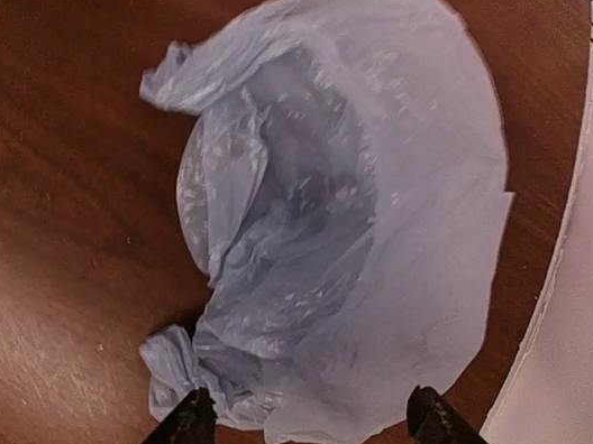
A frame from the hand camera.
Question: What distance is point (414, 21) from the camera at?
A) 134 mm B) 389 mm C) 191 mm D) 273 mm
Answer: A

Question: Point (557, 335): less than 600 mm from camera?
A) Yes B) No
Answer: A

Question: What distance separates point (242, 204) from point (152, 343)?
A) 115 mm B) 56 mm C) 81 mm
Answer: C

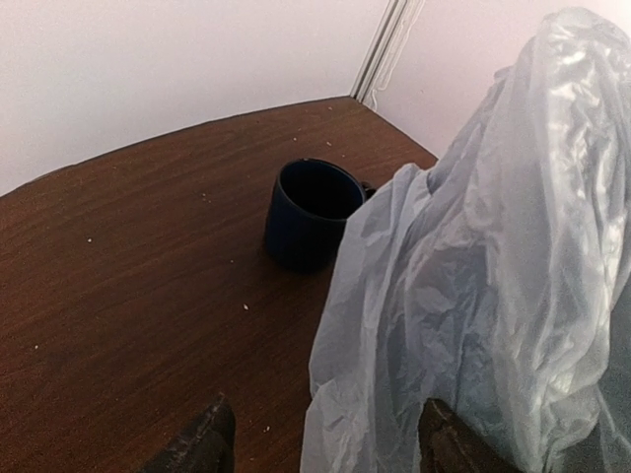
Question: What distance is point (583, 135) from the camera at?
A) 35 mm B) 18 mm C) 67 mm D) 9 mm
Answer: C

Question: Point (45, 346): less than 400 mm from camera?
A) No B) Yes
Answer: B

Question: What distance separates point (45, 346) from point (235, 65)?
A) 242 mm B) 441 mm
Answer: B

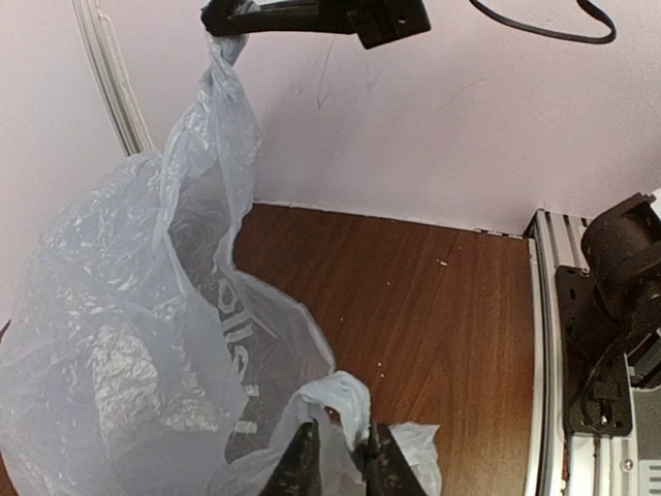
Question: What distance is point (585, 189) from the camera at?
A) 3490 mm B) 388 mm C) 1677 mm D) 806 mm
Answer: B

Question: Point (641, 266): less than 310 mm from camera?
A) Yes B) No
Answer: A

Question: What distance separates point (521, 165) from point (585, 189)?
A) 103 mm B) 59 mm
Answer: A

